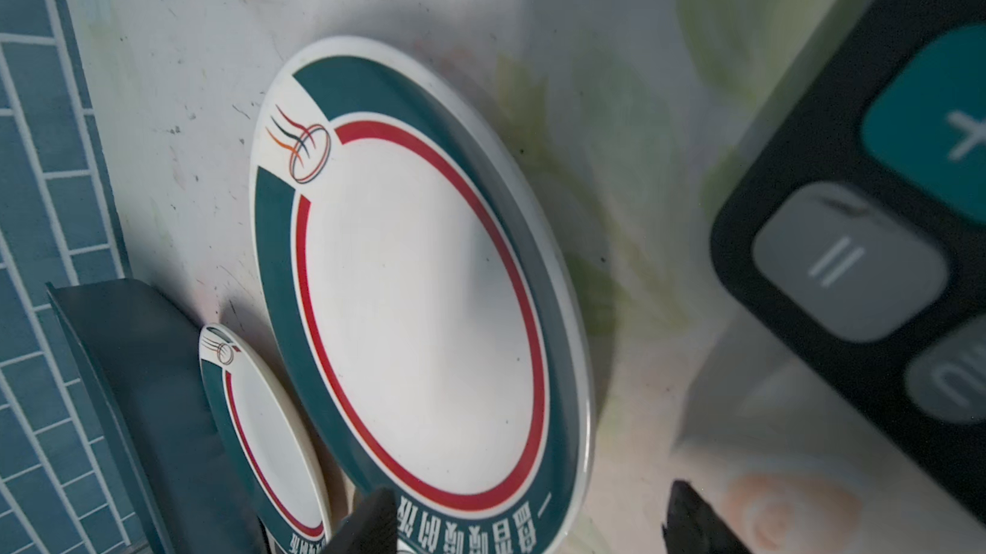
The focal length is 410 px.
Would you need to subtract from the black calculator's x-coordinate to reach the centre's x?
Yes

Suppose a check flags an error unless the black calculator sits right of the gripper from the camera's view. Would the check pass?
Yes

